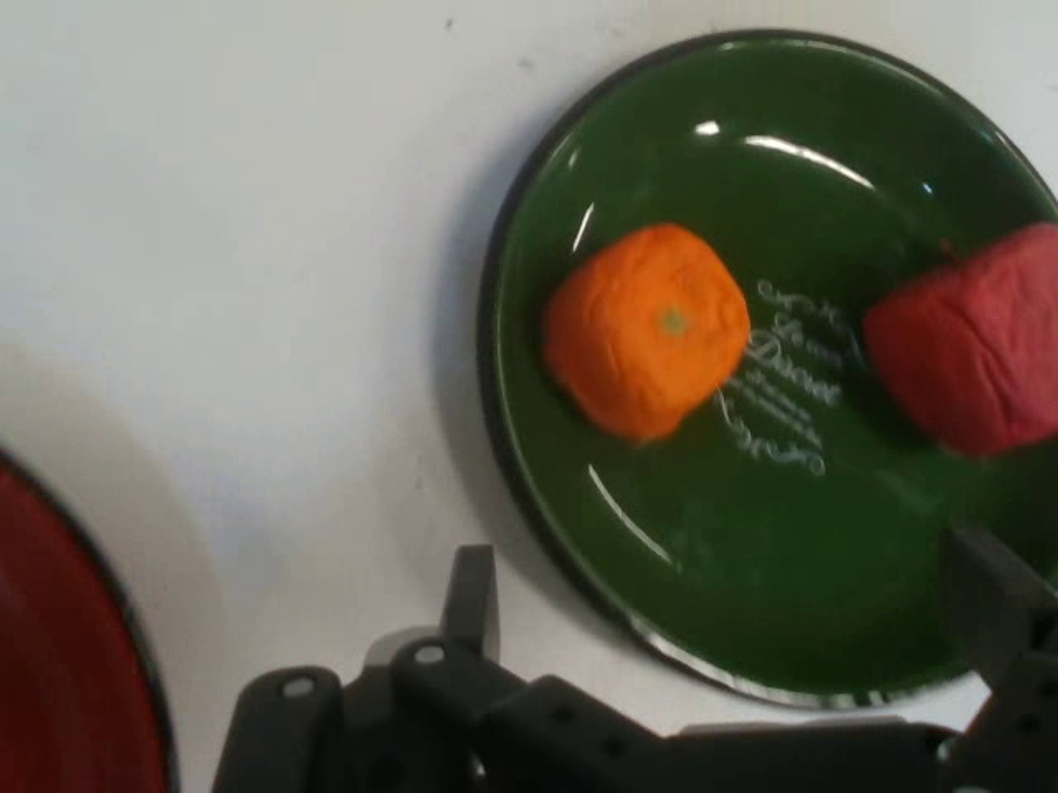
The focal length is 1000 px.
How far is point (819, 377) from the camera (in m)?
0.361
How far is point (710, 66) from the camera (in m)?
0.350
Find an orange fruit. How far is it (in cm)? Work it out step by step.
Pixel: (645, 331)
Endpoints: (573, 399), (721, 259)
Size in the image = sqrt((721 - 573)^2 + (399 - 259)^2) = 204 px
True size ≈ 6.4 cm
Depth = focal length * true size / size in the image = 1000 * 6.4 / 204 = 31.4 cm
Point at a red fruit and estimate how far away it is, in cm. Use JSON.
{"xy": [971, 341], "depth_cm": 31.3}
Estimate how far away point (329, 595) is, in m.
0.311
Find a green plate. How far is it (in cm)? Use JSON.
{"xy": [693, 560], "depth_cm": 33.4}
